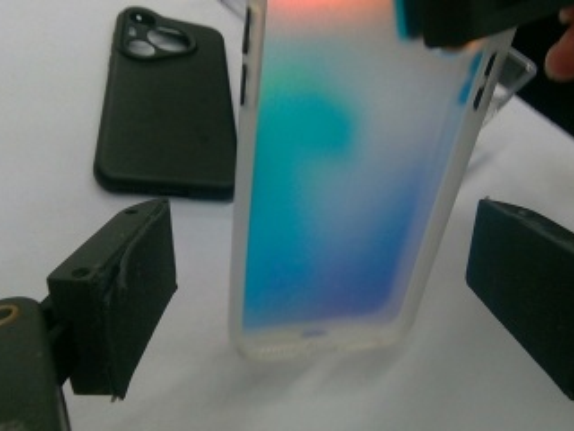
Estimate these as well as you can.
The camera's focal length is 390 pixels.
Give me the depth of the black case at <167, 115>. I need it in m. 0.226 m
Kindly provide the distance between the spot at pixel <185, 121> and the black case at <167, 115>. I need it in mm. 11 mm
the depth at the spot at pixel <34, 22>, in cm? 25.0 cm
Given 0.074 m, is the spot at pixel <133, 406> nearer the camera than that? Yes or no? no
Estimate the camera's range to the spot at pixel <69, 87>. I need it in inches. 8.9 in
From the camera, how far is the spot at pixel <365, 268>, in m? 0.138 m
